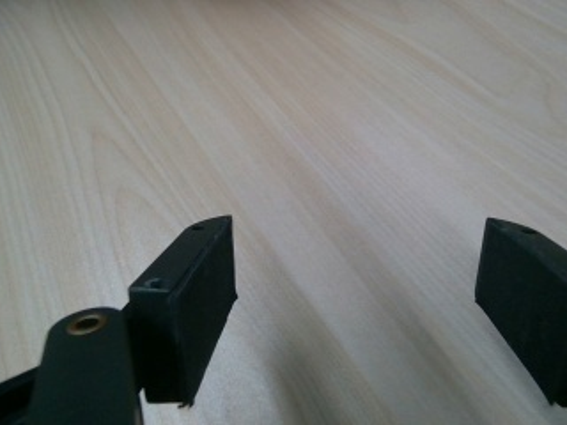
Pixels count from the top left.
Q1. what depth is the surface at (279, 386) at
Tell me briefly.
A1. The camera is 4.5 inches from the surface at (279, 386).

Q2. Find the distance between the surface at (546, 254) and the camera. Tell me briefly.
A2. 2.8 inches or so.

Q3. Tell me whether the surface at (117, 362) is closer to the camera than the surface at (473, 224). True or false?
A3. true

Q4. Straight-line distance, the surface at (117, 362) to the surface at (279, 386)? Tell me briefly.
A4. roughly 2.7 inches

